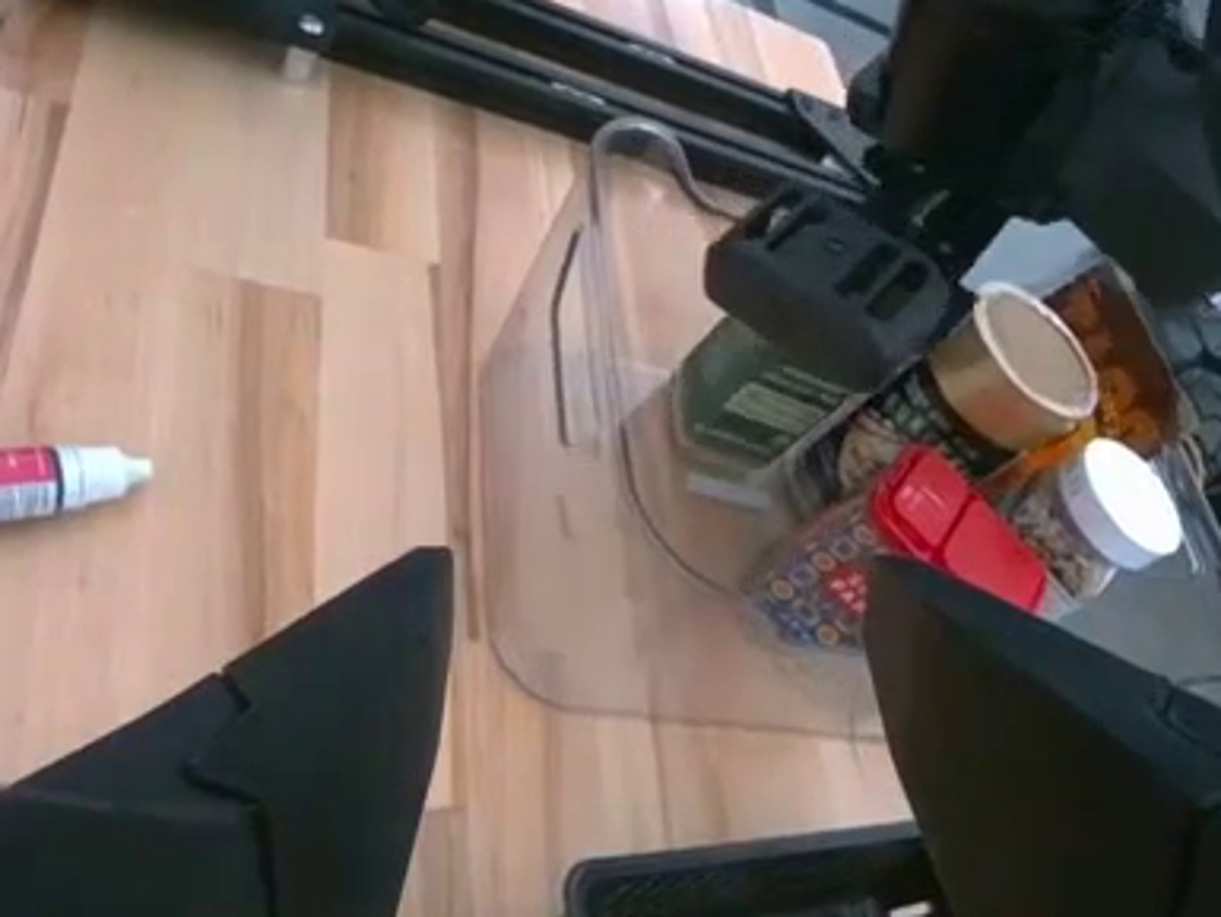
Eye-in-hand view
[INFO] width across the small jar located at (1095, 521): 0.05 m
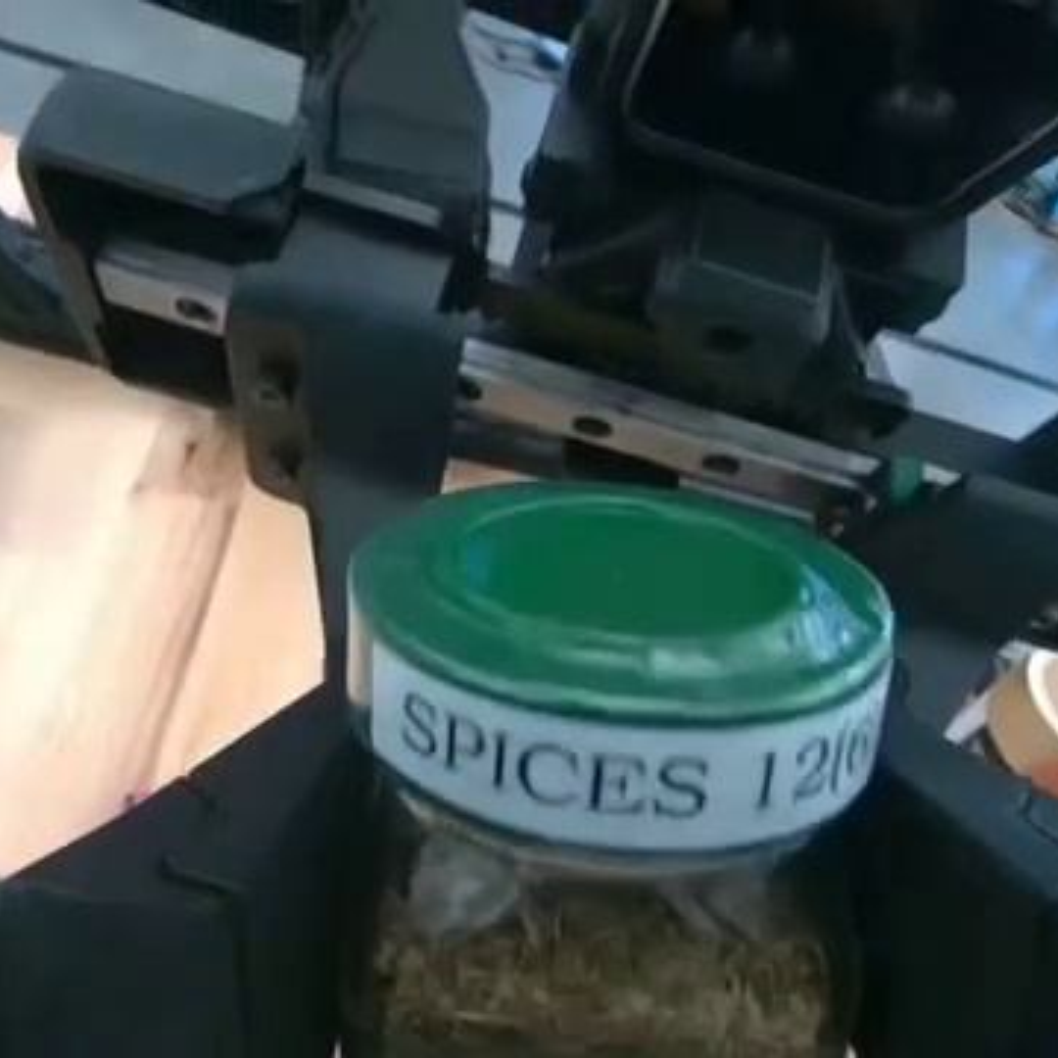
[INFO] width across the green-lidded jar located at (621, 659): 0.04 m
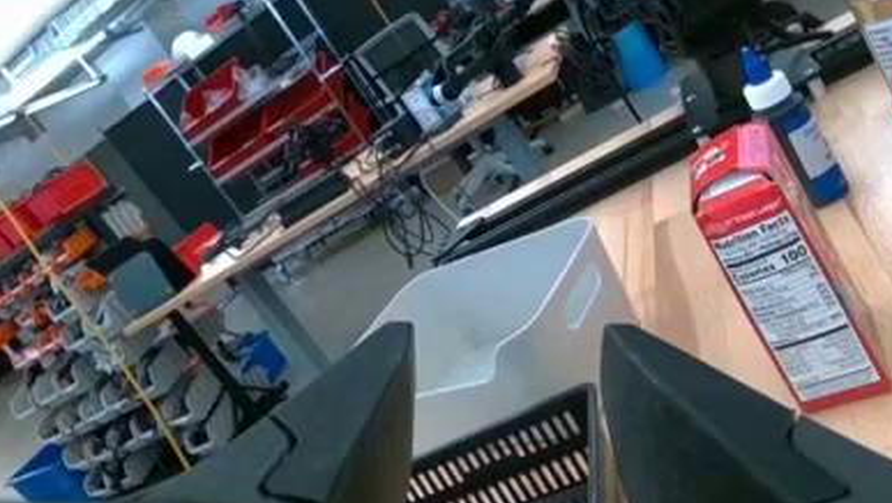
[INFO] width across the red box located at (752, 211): 0.04 m
